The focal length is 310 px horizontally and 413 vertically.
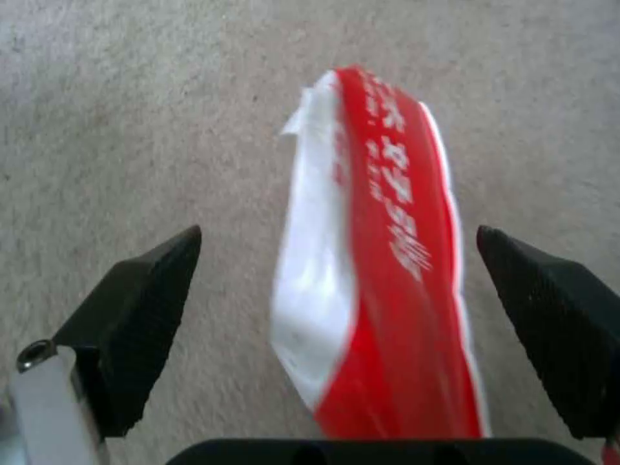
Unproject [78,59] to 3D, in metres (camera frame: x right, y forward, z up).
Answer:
(-0.166, 0.222, 0.093)

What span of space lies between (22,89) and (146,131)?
0.10 metres

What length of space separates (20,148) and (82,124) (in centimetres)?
3.9

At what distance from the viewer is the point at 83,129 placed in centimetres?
20.1

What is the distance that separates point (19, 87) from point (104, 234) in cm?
12.5

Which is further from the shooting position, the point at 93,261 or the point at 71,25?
the point at 71,25

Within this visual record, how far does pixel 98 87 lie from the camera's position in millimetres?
213

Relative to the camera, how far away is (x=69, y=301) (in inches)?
6.32

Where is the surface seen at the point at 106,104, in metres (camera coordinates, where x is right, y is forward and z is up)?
(-0.136, 0.207, 0.064)

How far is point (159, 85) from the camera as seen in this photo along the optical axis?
0.21 metres

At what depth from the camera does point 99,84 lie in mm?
214

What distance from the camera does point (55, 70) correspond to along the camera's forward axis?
22.0cm

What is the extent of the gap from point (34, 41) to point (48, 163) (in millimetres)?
92

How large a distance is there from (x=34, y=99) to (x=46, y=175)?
0.179ft

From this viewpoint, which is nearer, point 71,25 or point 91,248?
point 91,248

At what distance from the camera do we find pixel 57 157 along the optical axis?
0.638 feet

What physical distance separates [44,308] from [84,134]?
0.09 m

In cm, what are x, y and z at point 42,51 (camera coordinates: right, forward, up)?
(-19.5, 22.6, 9.8)

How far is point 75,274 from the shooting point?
0.542 ft

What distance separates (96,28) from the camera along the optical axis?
232mm
